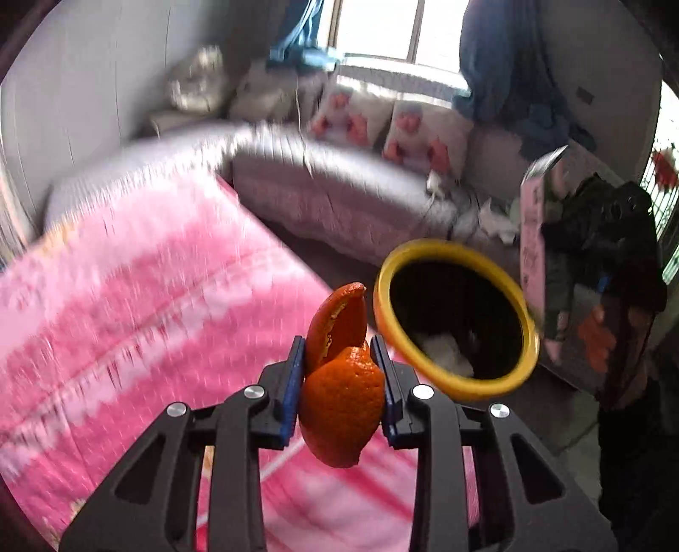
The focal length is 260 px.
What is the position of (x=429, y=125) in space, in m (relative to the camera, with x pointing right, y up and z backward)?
(0.400, 0.673, -0.983)

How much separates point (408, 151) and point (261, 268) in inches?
40.37

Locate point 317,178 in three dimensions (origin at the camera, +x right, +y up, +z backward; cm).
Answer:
(-8.2, 34.9, -88.9)

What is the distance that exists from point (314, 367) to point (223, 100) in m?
2.067

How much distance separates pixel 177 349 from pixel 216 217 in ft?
0.666

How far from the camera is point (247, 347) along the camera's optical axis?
0.207m

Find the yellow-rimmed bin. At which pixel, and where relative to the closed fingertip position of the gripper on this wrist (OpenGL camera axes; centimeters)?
(456, 314), offset (22.3, -4.0, -32.9)

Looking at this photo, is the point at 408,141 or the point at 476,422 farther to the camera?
the point at 408,141

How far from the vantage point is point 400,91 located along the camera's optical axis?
1118 millimetres

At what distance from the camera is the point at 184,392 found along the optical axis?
0.553ft

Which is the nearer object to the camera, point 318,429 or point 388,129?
point 318,429

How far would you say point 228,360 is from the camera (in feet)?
0.645

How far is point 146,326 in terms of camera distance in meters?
0.204

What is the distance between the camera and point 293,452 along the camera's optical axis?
0.488ft

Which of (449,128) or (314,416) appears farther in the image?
(449,128)

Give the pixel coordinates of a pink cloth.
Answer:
(148, 297)

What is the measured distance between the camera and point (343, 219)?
0.904 meters

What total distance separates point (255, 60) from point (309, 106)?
78.8 cm

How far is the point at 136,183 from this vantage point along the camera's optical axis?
2.271 ft
